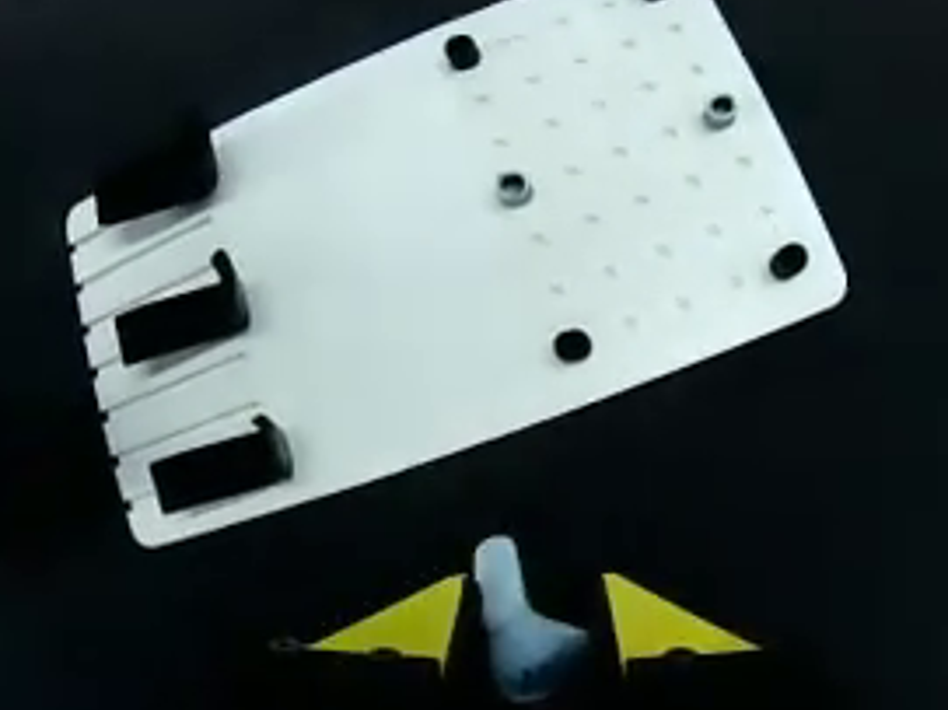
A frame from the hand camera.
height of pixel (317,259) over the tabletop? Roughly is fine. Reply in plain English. Measured up from the tabletop, pixel (317,259) is at 0 millimetres.
